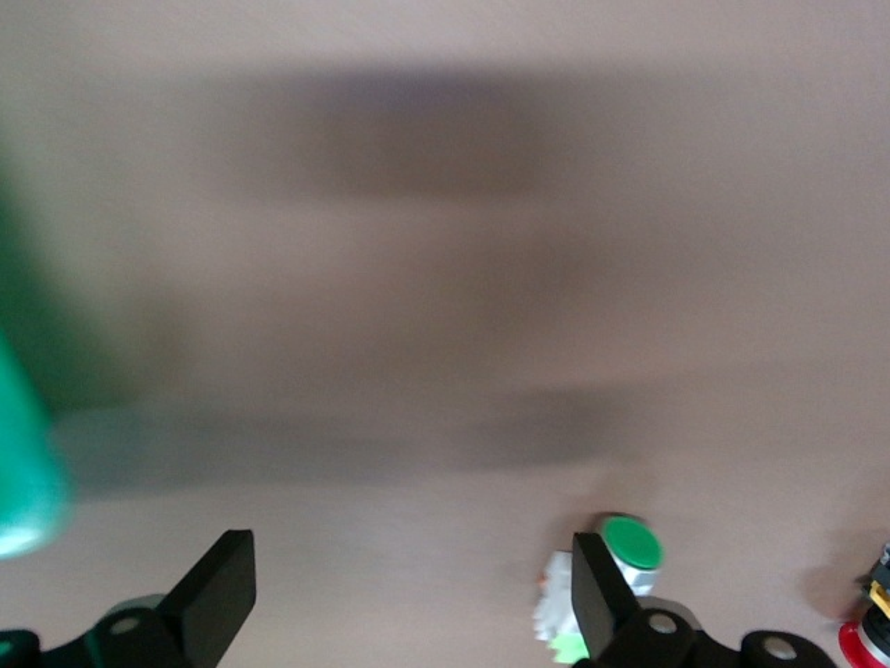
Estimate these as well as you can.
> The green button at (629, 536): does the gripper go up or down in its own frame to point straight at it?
down
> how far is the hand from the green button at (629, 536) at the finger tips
0.099 m
